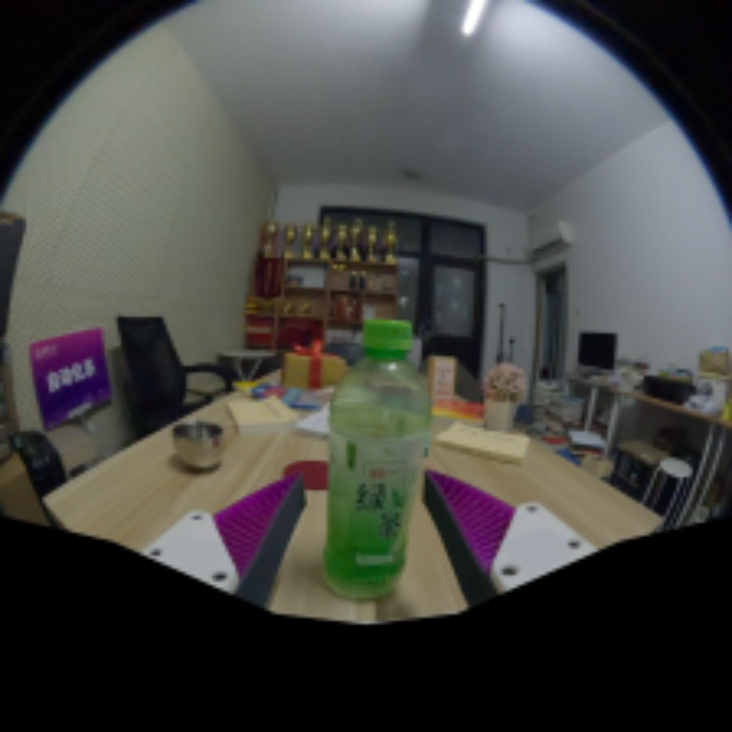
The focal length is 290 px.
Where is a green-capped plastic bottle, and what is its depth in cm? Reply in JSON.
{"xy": [380, 459], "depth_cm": 13.0}
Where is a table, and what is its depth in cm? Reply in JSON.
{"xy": [148, 485], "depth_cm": 25.9}
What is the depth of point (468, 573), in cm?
7.4
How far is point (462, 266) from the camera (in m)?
3.539
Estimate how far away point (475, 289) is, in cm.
357.4
